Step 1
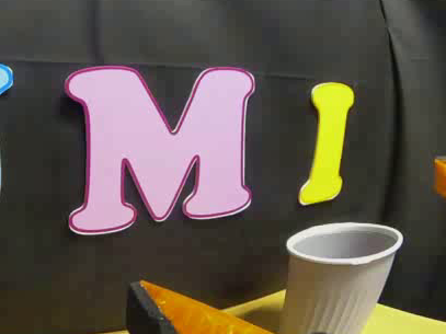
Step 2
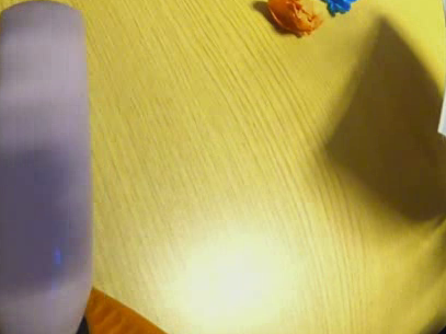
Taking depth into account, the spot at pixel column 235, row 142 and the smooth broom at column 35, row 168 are 151 millimeters apart.
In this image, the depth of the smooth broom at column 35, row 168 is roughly 95 millimeters.
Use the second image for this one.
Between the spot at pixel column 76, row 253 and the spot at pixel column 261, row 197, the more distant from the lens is the spot at pixel column 261, row 197.
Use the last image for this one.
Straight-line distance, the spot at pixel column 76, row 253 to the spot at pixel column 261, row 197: 150 millimeters.
